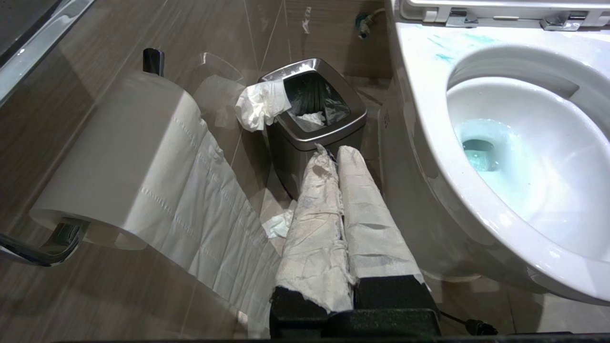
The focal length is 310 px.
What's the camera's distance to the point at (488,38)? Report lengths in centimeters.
53.4cm or so.

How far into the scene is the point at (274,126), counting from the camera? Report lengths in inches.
That's 24.9in.

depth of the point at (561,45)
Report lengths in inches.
Depth: 20.4in.

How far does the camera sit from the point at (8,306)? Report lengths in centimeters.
That's 20.0cm.

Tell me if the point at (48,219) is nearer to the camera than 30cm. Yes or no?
Yes.

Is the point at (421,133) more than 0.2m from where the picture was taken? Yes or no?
Yes.

